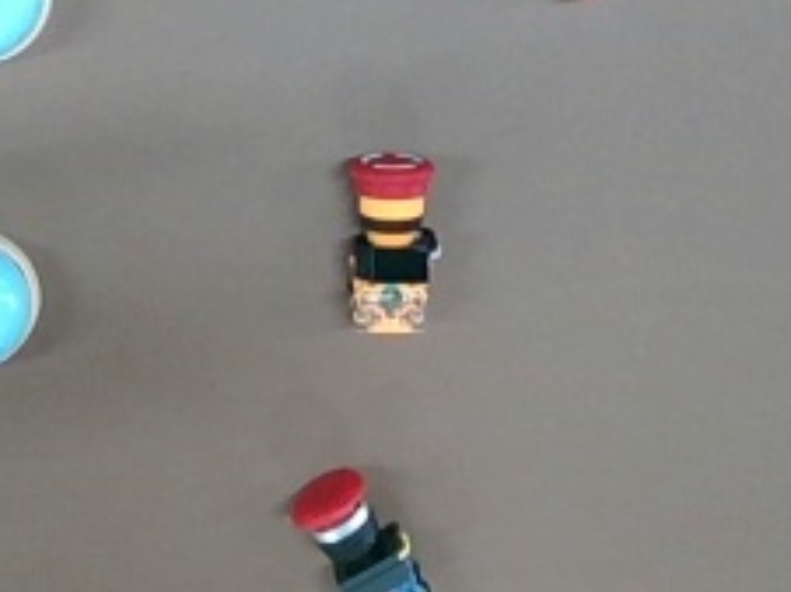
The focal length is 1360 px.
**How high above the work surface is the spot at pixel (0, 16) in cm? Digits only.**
4.1

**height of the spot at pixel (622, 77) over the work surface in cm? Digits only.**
0.0

